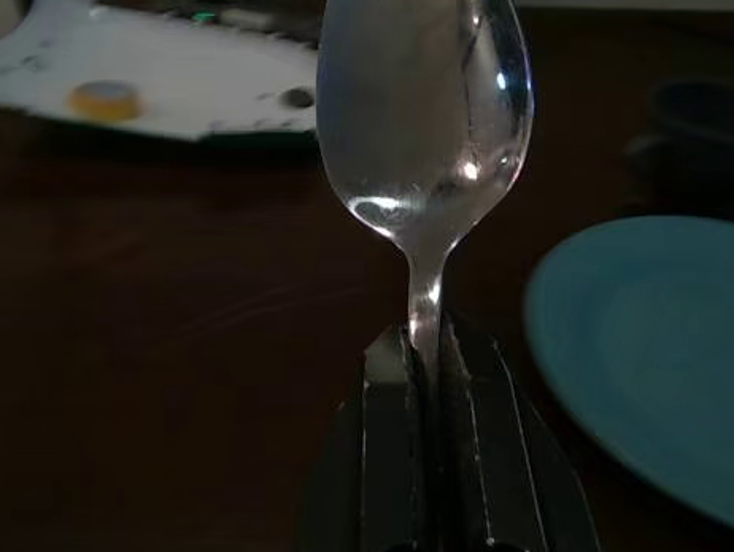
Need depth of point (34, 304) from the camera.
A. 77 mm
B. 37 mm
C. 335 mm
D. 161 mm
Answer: C. 335 mm
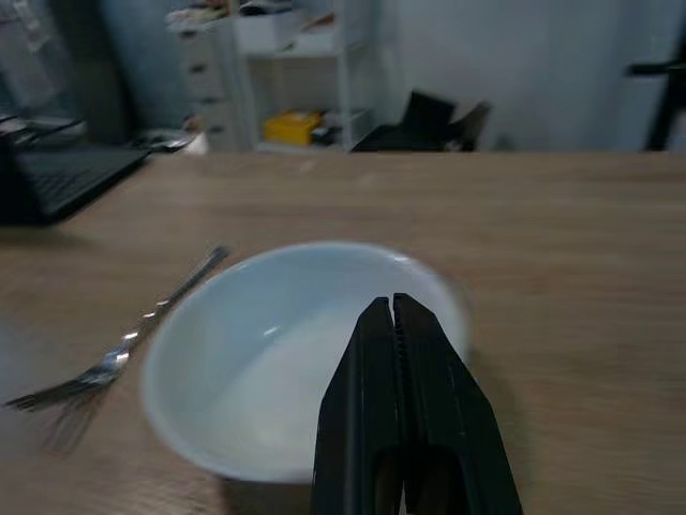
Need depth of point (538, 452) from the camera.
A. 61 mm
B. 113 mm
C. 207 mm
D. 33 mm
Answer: C. 207 mm
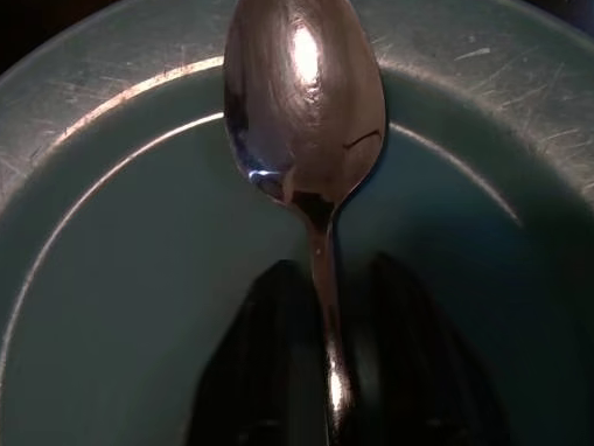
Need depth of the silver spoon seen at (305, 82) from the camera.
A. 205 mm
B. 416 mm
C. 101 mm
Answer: C. 101 mm
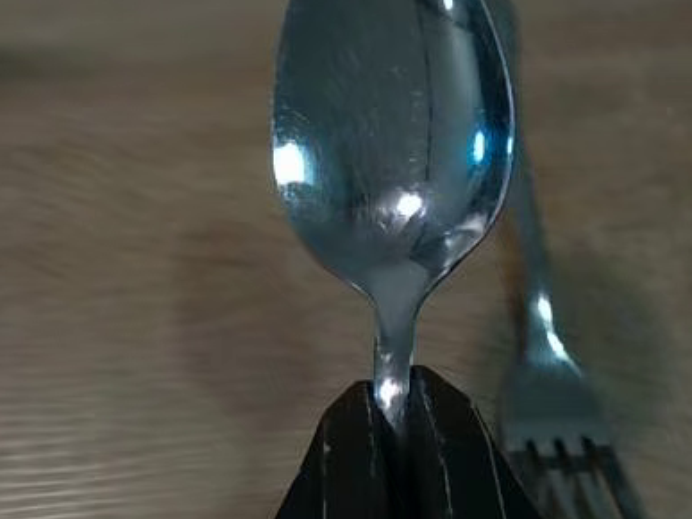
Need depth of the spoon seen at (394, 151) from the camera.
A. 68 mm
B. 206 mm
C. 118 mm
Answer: C. 118 mm
